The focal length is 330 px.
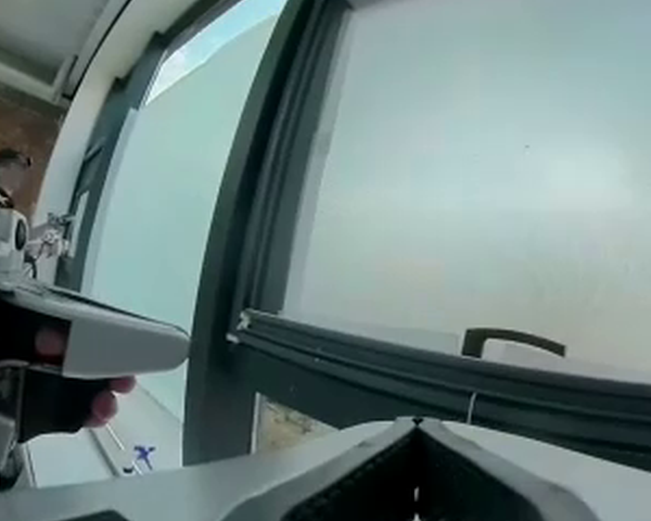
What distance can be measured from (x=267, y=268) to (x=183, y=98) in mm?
1073

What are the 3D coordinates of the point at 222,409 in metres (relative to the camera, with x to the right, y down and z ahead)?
(-0.204, 0.277, 0.604)

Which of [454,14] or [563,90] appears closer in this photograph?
[563,90]

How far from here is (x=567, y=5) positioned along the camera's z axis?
364mm

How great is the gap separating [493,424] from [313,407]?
26.1 centimetres

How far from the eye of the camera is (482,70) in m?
0.450

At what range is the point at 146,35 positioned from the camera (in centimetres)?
195.2

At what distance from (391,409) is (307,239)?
0.354 metres

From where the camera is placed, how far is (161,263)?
1.065m

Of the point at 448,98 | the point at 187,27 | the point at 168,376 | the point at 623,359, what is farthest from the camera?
the point at 187,27

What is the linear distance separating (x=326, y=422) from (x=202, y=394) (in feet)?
0.863

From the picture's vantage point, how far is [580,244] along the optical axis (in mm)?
319

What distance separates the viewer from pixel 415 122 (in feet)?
1.701

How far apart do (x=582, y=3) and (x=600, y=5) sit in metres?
0.030

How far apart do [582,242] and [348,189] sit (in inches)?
15.54

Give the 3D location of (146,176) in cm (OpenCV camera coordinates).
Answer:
(-76.8, -34.4, 136.2)

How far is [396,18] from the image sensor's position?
0.607m

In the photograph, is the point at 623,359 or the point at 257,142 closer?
the point at 623,359

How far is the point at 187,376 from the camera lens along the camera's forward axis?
2.041 feet

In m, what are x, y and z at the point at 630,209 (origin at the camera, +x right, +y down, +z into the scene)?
(0.361, -0.065, 0.282)

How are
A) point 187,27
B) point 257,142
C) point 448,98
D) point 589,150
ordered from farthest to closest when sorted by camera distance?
1. point 187,27
2. point 257,142
3. point 448,98
4. point 589,150

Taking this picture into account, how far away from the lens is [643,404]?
0.659ft

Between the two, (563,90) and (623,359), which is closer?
(623,359)
